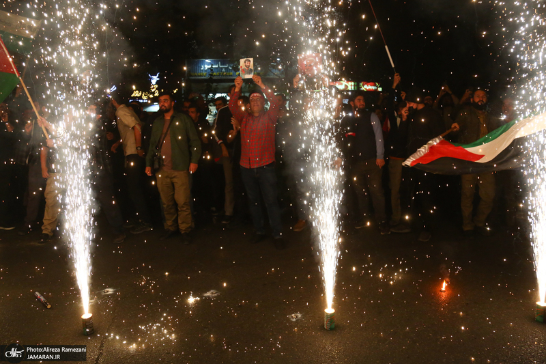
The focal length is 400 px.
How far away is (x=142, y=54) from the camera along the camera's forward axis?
9.62 meters

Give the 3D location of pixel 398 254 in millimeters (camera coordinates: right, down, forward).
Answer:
(1603, 926, 5105)

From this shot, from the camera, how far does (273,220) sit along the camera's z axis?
18.9ft

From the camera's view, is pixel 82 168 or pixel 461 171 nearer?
pixel 461 171

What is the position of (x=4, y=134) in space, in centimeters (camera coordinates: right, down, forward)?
(-445, -78, 661)

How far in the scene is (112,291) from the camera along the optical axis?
166 inches

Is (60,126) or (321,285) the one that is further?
(60,126)

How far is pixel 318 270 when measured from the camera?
4.66 meters

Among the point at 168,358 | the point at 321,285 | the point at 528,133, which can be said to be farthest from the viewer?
the point at 528,133

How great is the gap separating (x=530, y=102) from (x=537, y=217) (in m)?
1.88

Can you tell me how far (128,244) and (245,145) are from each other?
2253 mm

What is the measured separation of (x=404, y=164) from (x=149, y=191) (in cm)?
548

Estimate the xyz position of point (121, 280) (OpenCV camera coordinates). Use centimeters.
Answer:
(-172, 111, 452)

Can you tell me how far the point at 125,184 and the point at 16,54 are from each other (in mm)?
3007

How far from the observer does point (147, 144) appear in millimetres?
6250

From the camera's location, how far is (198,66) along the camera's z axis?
1320cm

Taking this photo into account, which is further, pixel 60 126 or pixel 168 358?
pixel 60 126

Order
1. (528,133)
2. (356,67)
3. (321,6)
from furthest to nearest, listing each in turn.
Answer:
(356,67) → (321,6) → (528,133)

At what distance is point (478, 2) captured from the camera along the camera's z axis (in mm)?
9016

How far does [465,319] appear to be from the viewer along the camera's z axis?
3.42 m

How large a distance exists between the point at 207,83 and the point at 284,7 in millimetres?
2861

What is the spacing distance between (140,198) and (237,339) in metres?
3.96

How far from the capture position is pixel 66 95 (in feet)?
24.7
